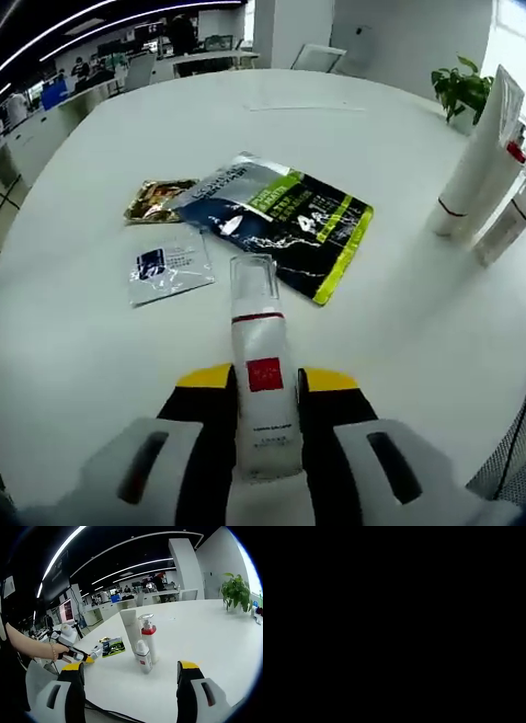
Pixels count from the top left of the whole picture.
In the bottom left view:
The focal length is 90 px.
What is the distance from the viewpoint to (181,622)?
19.31 inches

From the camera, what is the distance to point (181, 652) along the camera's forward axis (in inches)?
10.98

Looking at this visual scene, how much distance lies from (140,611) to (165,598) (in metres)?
3.12

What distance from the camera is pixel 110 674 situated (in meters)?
0.27

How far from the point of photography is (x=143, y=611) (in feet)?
3.14

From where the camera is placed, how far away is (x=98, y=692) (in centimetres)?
20.2

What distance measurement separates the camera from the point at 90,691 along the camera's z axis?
206 millimetres

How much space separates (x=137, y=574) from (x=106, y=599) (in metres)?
2.67

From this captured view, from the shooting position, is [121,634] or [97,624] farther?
[97,624]

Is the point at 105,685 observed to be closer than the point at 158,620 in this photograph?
Yes

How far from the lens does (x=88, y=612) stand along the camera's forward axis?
3524 millimetres

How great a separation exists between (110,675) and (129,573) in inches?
237.14

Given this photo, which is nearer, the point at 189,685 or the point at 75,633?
the point at 189,685

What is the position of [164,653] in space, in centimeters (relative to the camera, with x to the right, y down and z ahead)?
(12.5, 11.3, 30.5)

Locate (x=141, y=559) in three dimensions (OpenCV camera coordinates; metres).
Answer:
(0.502, -3.339, 3.562)

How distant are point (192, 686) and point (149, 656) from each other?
19.3cm

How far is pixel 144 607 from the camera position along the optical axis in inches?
43.27

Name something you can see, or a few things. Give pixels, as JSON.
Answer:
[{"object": "potted plant", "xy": [235, 591]}]
